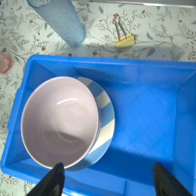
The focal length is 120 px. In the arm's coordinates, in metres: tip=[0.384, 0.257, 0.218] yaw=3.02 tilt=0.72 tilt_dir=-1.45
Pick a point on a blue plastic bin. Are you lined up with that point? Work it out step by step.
Blue plastic bin: at (153, 116)
Going straight down, the gripper lands at: (125, 144)
Offset right in the picture ≈ 0.067 m
Offset up in the picture ≈ 0.061 m
Picture right, in the arm's axes = (cos(yaw), sin(yaw)) = (cos(3.02), sin(3.02)) = (-0.993, 0.121)
Picture up, in the arm's axes = (-sin(yaw), cos(yaw)) = (-0.121, -0.993)
Move = offset right × picture right + offset up × picture up = 0.067 × (-0.993, 0.121) + 0.061 × (-0.121, -0.993) = (-0.074, -0.052) m
New position = tip + move = (0.384, 0.257) + (-0.074, -0.052) = (0.310, 0.205) m
Distance to move = √((-0.074)² + (-0.052)²) = 0.090 m
Lined up (within 0.02 m)? 0.090 ≥ 0.02, so no
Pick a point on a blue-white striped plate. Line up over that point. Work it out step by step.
Blue-white striped plate: at (105, 112)
Going straight down, the gripper lands at: (125, 144)
Offset right in the picture ≈ -0.040 m
Offset up in the picture ≈ 0.068 m
Picture right, in the arm's axes = (cos(yaw), sin(yaw)) = (cos(3.02), sin(3.02)) = (-0.993, 0.121)
Picture up, in the arm's axes = (-sin(yaw), cos(yaw)) = (-0.121, -0.993)
Move = offset right × picture right + offset up × picture up = -0.040 × (-0.993, 0.121) + 0.068 × (-0.121, -0.993) = (0.031, -0.072) m
New position = tip + move = (0.384, 0.257) + (0.031, -0.072) = (0.415, 0.185) m
Distance to move = √(0.031² + (-0.072)²) = 0.078 m
Lined up before the move (within 0.02 m)? 0.078 ≥ 0.02, so no
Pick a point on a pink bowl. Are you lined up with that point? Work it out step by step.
Pink bowl: at (60, 120)
Going straight down, the gripper lands at: (125, 144)
Offset right in the picture ≈ -0.143 m
Offset up in the picture ≈ 0.053 m
Picture right, in the arm's axes = (cos(yaw), sin(yaw)) = (cos(3.02), sin(3.02)) = (-0.993, 0.121)
Picture up, in the arm's axes = (-sin(yaw), cos(yaw)) = (-0.121, -0.993)
Move = offset right × picture right + offset up × picture up = -0.143 × (-0.993, 0.121) + 0.053 × (-0.121, -0.993) = (0.136, -0.070) m
New position = tip + move = (0.384, 0.257) + (0.136, -0.070) = (0.520, 0.187) m
Distance to move = √(0.136² + (-0.070)²) = 0.153 m
Lined up (within 0.02 m)? 0.153 ≥ 0.02, so no
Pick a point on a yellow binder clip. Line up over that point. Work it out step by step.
Yellow binder clip: at (125, 42)
Going straight down, the gripper lands at: (125, 144)
Offset right in the picture ≈ 0.008 m
Offset up in the picture ≈ 0.246 m
Picture right, in the arm's axes = (cos(yaw), sin(yaw)) = (cos(3.02), sin(3.02)) = (-0.993, 0.121)
Picture up, in the arm's axes = (-sin(yaw), cos(yaw)) = (-0.121, -0.993)
Move = offset right × picture right + offset up × picture up = 0.008 × (-0.993, 0.121) + 0.246 × (-0.121, -0.993) = (-0.038, -0.243) m
New position = tip + move = (0.384, 0.257) + (-0.038, -0.243) = (0.346, 0.014) m
Distance to move = √((-0.038)² + (-0.243)²) = 0.246 m
Lined up before the move (within 0.02 m)? 0.246 ≥ 0.02, so no
